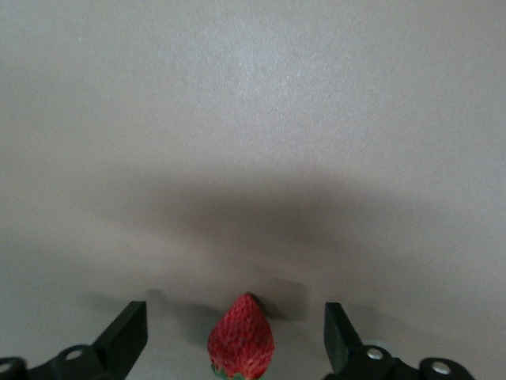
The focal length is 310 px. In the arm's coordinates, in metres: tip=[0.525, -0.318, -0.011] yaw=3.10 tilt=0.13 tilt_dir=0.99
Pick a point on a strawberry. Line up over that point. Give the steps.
Strawberry: pixel (241, 340)
Where the gripper would land: (236, 309)
Gap right in the picture ≈ 0.005 m
Gap up in the picture ≈ -0.001 m
Picture right, in the arm's axes = (cos(yaw), sin(yaw)) = (cos(3.10), sin(3.10)) = (-0.999, 0.042)
Picture up, in the arm's axes = (-sin(yaw), cos(yaw)) = (-0.042, -0.999)
Move = gap right * picture right + gap up * picture up = 0.005 * (-0.999, 0.042) + (-0.001) * (-0.042, -0.999) = (-0.005, 0.001) m
New position = tip + move = (0.525, -0.318) + (-0.005, 0.001) = (0.520, -0.317) m
Distance to move = sqrt((-0.005)^2 + 0.001^2) = 0.005 m
Lined up before the move (within 0.02 m)? 0.005 < 0.02, so yes
